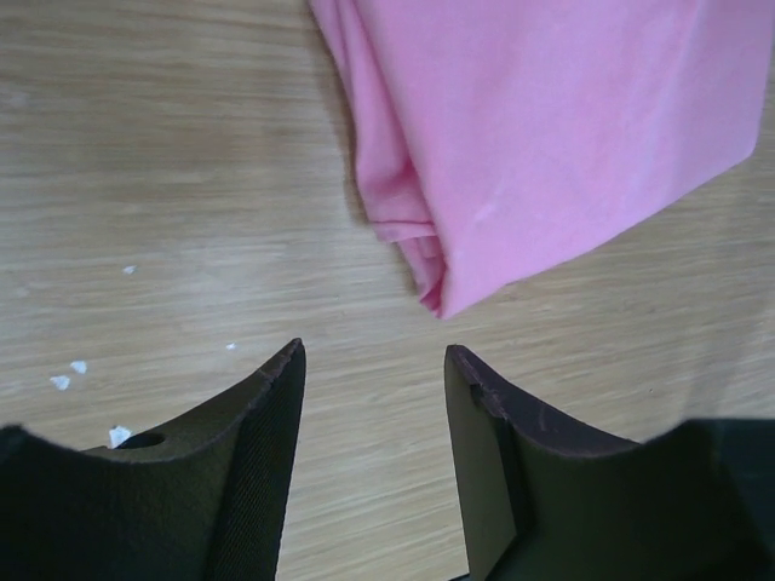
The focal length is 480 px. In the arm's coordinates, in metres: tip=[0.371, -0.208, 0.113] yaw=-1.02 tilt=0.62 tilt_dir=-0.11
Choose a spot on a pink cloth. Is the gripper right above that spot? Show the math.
Pink cloth: pixel (526, 127)
Where the gripper would land: (299, 258)
Offset right in the image: about 0.100 m
Offset up in the image: about 0.060 m
Image right, in the arm's axes = (cos(yaw), sin(yaw)) = (cos(-1.02), sin(-1.02)) = (0.523, -0.852)
Image up, in the arm's axes = (-sin(yaw), cos(yaw)) = (0.852, 0.523)
Move = offset right * image right + offset up * image up = 0.100 * (0.523, -0.852) + 0.060 * (0.852, 0.523) = (0.103, -0.054) m
New position = tip + move = (0.371, -0.208) + (0.103, -0.054) = (0.474, -0.262) m
Length of the move = sqrt(0.103^2 + (-0.054)^2) = 0.116 m
Lined up (within 0.02 m)? 0.116 >= 0.02, so no
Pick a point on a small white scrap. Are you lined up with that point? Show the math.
Small white scrap: pixel (61, 381)
Where the gripper would land: (299, 258)
Offset right in the image: about -0.111 m
Offset up in the image: about -0.045 m
Image right, in the arm's axes = (cos(yaw), sin(yaw)) = (cos(-1.02), sin(-1.02)) = (0.523, -0.852)
Image up, in the arm's axes = (-sin(yaw), cos(yaw)) = (0.852, 0.523)
Move = offset right * image right + offset up * image up = -0.111 * (0.523, -0.852) + (-0.045) * (0.852, 0.523) = (-0.096, 0.071) m
New position = tip + move = (0.371, -0.208) + (-0.096, 0.071) = (0.275, -0.137) m
Length of the move = sqrt((-0.096)^2 + 0.071^2) = 0.119 m
Lined up (within 0.02 m)? 0.119 >= 0.02, so no
